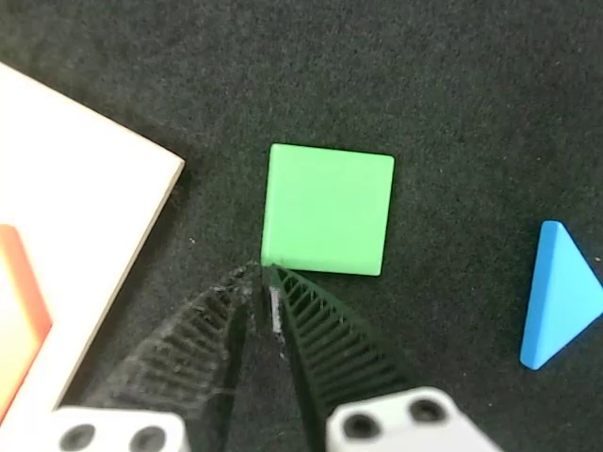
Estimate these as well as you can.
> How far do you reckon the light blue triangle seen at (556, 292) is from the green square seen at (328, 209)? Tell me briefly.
They're about 3.1 inches apart.
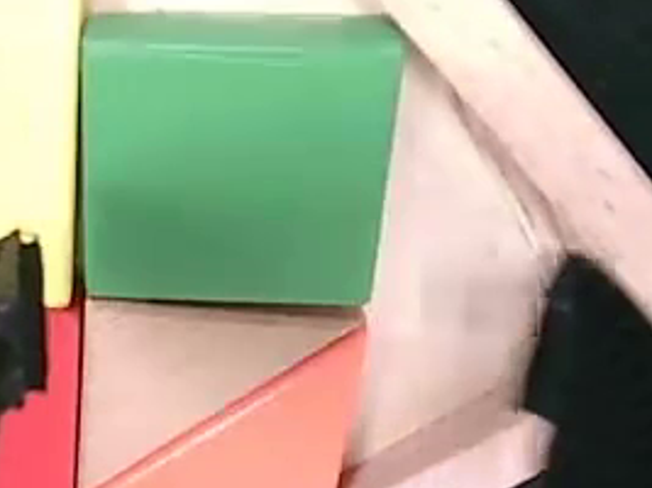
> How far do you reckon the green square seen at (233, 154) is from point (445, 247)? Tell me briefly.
They're about 1.4 inches apart.
